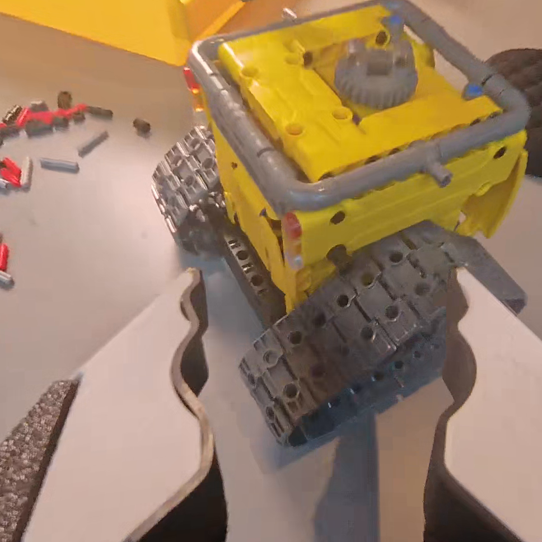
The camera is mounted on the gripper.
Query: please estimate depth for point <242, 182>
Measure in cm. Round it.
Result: 17
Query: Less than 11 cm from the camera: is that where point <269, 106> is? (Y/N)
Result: N.
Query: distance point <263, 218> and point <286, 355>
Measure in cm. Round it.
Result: 5
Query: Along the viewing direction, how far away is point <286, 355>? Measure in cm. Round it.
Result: 17
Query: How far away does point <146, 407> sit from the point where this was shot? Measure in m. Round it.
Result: 0.09
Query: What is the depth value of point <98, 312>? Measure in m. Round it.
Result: 0.25
